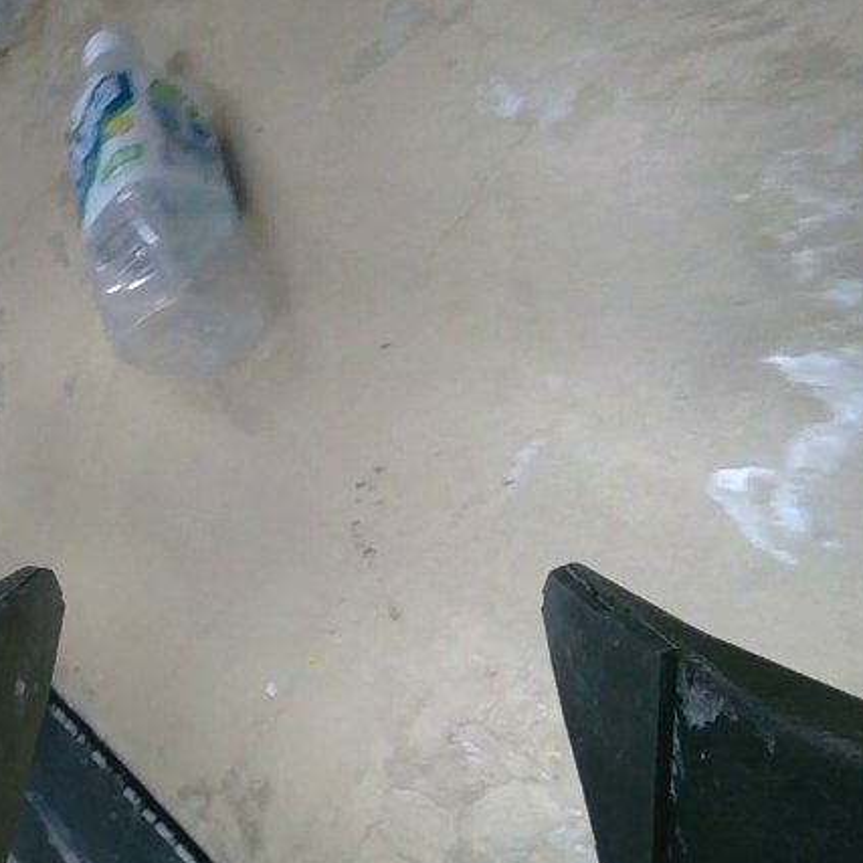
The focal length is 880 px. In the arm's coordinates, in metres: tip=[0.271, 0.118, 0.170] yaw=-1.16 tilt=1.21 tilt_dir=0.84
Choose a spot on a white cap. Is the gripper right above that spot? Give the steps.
White cap: at (112, 39)
Spot straight below the gripper: (710, 584)
Offset right in the picture: about -0.259 m
Offset up in the picture: about 0.280 m
Picture right, in the arm's axes = (cos(yaw), sin(yaw)) = (cos(-1.16), sin(-1.16)) = (0.399, -0.917)
Picture up, in the arm's axes = (-sin(yaw), cos(yaw)) = (0.917, 0.399)
Move = offset right * picture right + offset up * picture up = -0.259 * (0.399, -0.917) + 0.280 * (0.917, 0.399) = (0.153, 0.349) m
Target = tip + move = (0.271, 0.118) + (0.153, 0.349) = (0.424, 0.467) m
Distance to move = sqrt(0.153^2 + 0.349^2) = 0.381 m
Lined up (within 0.02 m)? 0.381 >= 0.02, so no
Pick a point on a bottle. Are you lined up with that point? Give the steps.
Bottle: at (152, 190)
Spot straight below the gripper: (710, 584)
Offset right in the picture: about -0.207 m
Offset up in the picture: about 0.176 m
Picture right, in the arm's axes = (cos(yaw), sin(yaw)) = (cos(-1.16), sin(-1.16)) = (0.399, -0.917)
Picture up, in the arm's axes = (-sin(yaw), cos(yaw)) = (0.917, 0.399)
Move = offset right * picture right + offset up * picture up = -0.207 * (0.399, -0.917) + 0.176 * (0.917, 0.399) = (0.079, 0.260) m
Target = tip + move = (0.271, 0.118) + (0.079, 0.260) = (0.350, 0.378) m
Distance to move = sqrt(0.079^2 + 0.260^2) = 0.272 m
Lined up (within 0.02 m)? 0.272 >= 0.02, so no
